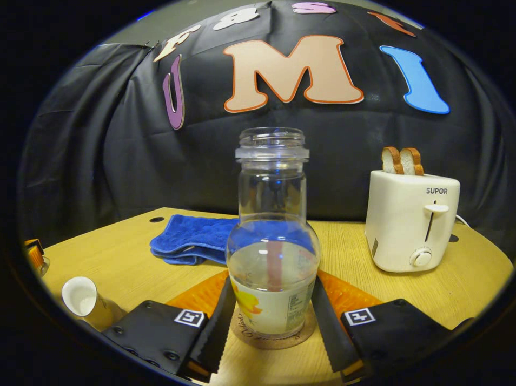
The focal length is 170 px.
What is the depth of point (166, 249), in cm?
25.9
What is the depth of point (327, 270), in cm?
24.6
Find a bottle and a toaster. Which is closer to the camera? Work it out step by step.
Bottle: at (273, 254), depth ≈ 8.8 cm
Toaster: at (413, 200), depth ≈ 16.7 cm
Depths: 8.8 < 16.7
Closer to the camera: bottle
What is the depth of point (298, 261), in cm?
9.1
